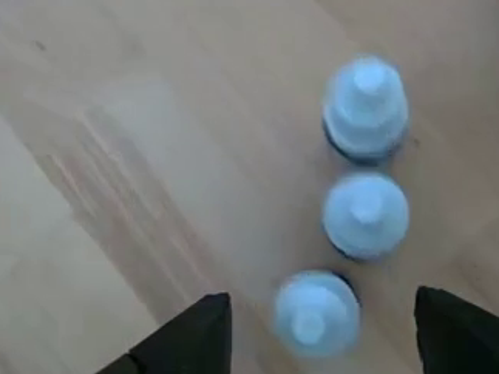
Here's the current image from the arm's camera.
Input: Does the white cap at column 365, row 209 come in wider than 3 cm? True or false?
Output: false
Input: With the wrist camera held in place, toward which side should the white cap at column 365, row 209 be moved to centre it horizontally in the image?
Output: left
